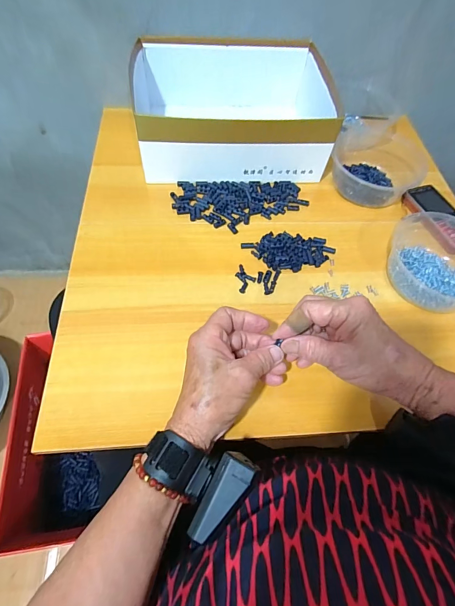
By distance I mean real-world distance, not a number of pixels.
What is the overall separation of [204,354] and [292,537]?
0.497ft

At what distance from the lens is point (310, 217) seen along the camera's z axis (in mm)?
518

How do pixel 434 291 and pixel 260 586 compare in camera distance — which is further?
pixel 434 291

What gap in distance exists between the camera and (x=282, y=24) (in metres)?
0.549

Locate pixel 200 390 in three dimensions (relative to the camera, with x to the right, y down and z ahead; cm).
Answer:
(-2.4, 7.6, 28.9)

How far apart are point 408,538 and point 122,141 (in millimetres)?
634

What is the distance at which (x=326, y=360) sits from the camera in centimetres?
30.8

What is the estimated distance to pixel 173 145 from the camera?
491 mm

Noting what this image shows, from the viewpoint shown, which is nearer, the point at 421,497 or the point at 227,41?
the point at 421,497

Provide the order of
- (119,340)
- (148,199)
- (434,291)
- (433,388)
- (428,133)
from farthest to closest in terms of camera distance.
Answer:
(428,133)
(148,199)
(434,291)
(119,340)
(433,388)

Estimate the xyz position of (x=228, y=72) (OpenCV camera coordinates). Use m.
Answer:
(0.002, -0.417, 0.606)

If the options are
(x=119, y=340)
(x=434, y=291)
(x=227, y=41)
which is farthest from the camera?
(x=227, y=41)

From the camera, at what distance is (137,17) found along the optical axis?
20.54 inches

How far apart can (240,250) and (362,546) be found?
13.68 inches

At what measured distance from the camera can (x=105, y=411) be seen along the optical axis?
1.127 ft

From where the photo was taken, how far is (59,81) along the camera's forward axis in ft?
1.930

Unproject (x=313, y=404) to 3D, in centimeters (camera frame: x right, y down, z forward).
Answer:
(9.5, 11.1, 36.7)

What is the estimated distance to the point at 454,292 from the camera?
444mm

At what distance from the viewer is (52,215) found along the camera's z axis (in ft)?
2.768

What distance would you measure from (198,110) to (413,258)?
1.566 ft

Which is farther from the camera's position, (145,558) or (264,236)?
(264,236)

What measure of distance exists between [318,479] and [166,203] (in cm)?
40.7

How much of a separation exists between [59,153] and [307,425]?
0.714 metres
